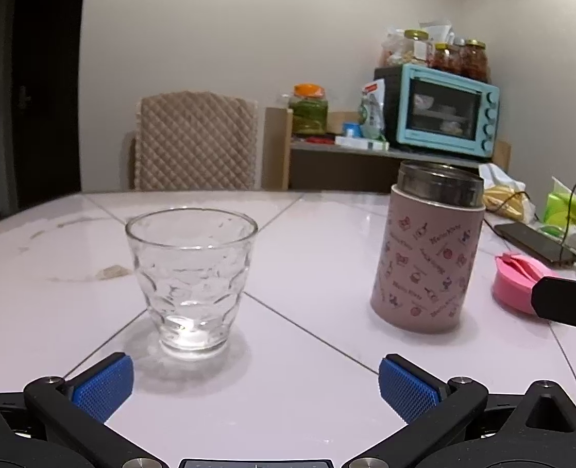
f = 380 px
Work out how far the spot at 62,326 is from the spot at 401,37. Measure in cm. 139.7 cm
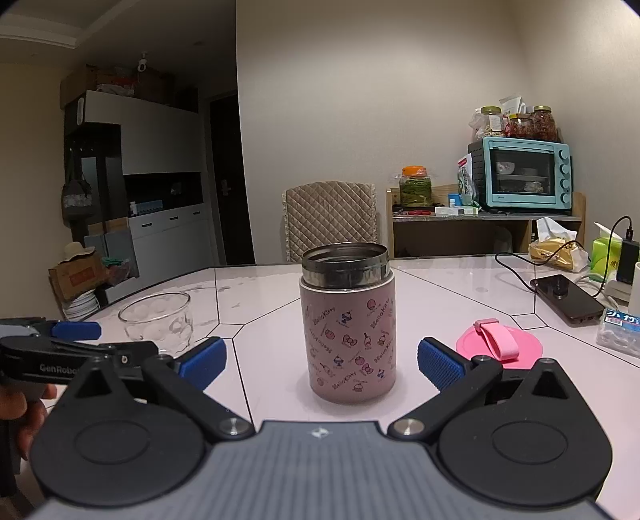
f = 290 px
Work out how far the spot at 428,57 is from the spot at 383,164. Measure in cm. 64.1 cm
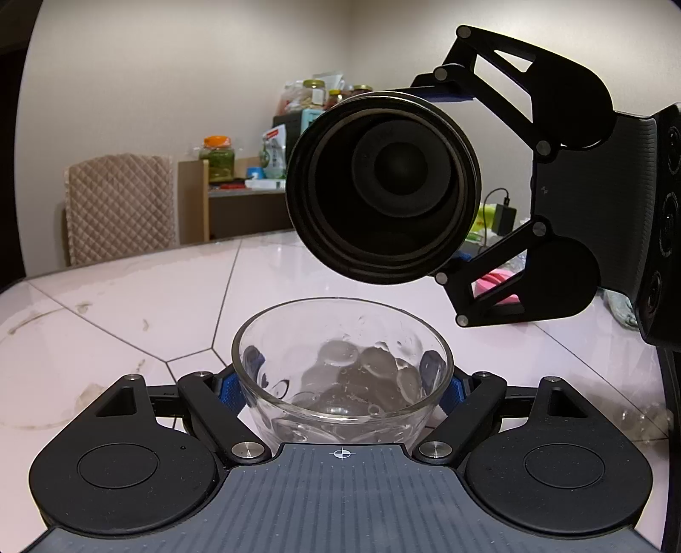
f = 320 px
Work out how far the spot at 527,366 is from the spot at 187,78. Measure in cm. 141.4 cm
